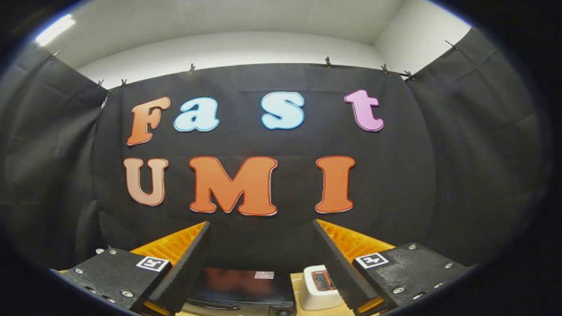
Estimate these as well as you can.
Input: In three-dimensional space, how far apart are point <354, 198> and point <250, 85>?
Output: ~79 centimetres
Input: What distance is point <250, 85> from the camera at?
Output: ~91 centimetres
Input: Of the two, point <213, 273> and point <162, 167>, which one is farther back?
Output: Point <162, 167>
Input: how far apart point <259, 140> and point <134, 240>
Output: ~94 centimetres
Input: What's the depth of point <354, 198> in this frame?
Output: ~80 centimetres
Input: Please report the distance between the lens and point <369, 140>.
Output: ~87 centimetres
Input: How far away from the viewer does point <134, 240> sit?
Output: ~74 centimetres
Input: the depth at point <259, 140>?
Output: ~84 centimetres
